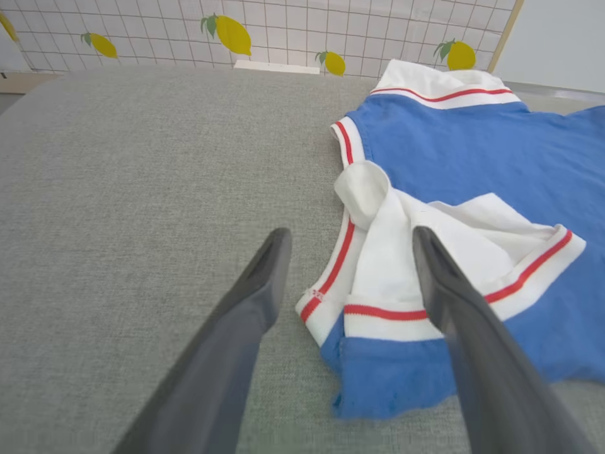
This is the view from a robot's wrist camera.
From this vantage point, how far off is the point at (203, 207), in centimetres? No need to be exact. Estimated at 21 centimetres.
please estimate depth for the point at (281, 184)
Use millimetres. 218 millimetres or so.
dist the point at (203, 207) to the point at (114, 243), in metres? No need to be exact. I get 0.05 metres.
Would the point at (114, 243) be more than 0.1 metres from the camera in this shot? yep
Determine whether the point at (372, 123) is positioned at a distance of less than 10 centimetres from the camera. nope
